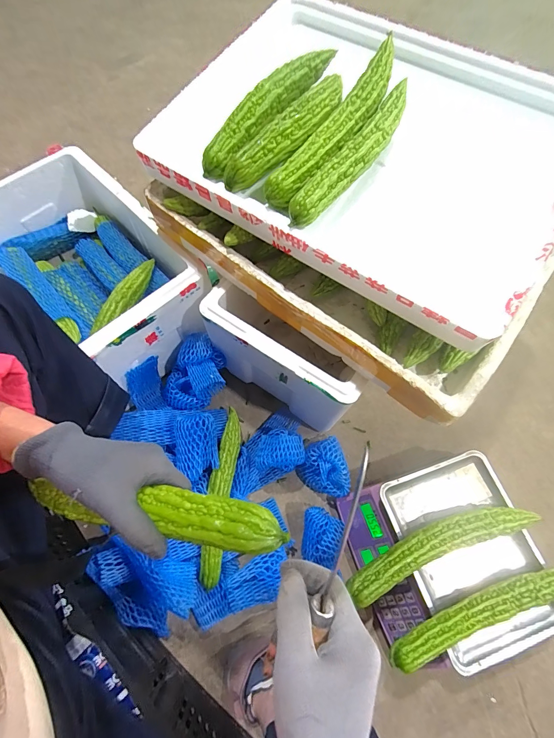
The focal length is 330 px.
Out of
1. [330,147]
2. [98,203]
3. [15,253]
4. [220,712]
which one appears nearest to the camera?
[330,147]

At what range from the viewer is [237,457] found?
0.64 m

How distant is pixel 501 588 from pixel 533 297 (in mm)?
433

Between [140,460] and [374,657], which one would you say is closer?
[374,657]

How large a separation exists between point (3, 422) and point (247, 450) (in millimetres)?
443

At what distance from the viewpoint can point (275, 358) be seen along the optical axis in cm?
50.6

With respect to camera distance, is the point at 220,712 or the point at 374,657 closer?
the point at 374,657

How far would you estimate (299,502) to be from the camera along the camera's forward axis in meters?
0.65

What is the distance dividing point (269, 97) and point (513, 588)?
2.614 ft

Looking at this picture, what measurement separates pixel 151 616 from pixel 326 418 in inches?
16.88

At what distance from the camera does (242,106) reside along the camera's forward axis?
1.500 ft

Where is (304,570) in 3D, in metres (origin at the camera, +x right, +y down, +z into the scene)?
(0.020, 0.152, 0.248)

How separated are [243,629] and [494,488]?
0.50 meters

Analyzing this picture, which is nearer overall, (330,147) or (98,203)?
(330,147)

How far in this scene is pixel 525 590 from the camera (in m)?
0.47

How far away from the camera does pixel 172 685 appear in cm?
49.8

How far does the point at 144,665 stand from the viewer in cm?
49.3

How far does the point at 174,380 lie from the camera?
0.64 metres

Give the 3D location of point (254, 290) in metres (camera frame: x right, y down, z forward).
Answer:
(-0.035, -0.122, 0.511)

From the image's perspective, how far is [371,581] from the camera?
0.47 metres

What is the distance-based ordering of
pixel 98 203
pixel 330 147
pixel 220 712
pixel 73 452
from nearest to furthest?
pixel 73 452 < pixel 330 147 < pixel 220 712 < pixel 98 203

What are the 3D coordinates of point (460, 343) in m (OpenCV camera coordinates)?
(0.222, -0.030, 0.396)

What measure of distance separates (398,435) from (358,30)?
74.1 centimetres
